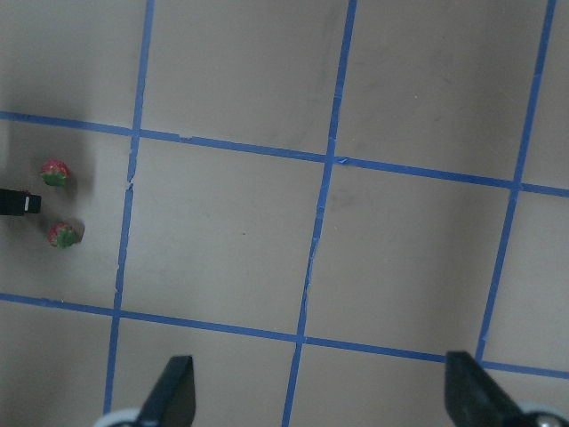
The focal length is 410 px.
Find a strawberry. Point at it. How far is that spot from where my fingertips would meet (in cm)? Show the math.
Where the fingertips would meet: pixel (317, 363), depth ≈ 16.0 cm
Strawberry: pixel (54, 173), depth ≈ 49.9 cm
Forward = object depth - fingertip depth = 49.9 - 16.0 = 33.9 cm
Right of the fingertips ≈ -29.2 cm
Down from the fingertips ≈ -10.9 cm
Total distance = √(forward² + right² + down²) = √(33.9² + (-29.2)² + (-10.9)²) = 46.1 cm
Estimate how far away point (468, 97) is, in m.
0.504
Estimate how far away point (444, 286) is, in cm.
53.6
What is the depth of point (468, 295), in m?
0.538
